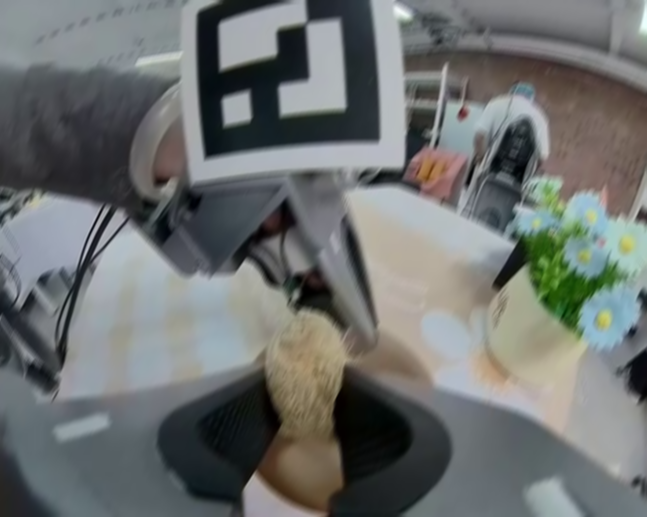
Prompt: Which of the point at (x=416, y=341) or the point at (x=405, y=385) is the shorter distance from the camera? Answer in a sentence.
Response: Comparing the point at (x=416, y=341) and the point at (x=405, y=385), the smaller distance from the camera belongs to the point at (x=405, y=385).

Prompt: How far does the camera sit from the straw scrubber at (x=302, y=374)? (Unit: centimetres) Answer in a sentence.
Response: In this image, the depth of the straw scrubber at (x=302, y=374) is roughly 6.5 cm.

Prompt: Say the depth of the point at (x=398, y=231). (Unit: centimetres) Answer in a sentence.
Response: The distance from the camera to the point at (x=398, y=231) comes out to 38.4 cm.

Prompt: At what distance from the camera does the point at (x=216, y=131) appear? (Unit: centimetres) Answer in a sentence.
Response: In camera coordinates, the point at (x=216, y=131) has a depth of 6.2 cm.

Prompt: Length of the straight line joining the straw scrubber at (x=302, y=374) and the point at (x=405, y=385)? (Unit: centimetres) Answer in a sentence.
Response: Taking depth into account, the straw scrubber at (x=302, y=374) and the point at (x=405, y=385) are 3.5 cm apart.

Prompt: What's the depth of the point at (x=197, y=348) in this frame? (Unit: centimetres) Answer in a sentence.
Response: The camera sees the point at (x=197, y=348) at a depth of 16.5 cm.

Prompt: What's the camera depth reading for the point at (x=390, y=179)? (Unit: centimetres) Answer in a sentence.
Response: As far as I can tell, the point at (x=390, y=179) is 211.8 cm from the camera.

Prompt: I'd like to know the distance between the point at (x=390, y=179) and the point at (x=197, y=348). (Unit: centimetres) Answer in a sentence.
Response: The 3D distance between the point at (x=390, y=179) and the point at (x=197, y=348) comes to 232.1 cm.

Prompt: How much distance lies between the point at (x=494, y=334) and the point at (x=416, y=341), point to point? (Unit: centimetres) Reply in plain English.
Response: Straight-line distance, the point at (x=494, y=334) to the point at (x=416, y=341): 8.8 cm.

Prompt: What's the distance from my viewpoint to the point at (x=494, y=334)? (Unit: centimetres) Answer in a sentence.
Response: From the viewpoint of this photo, the point at (x=494, y=334) is 17.6 cm away.

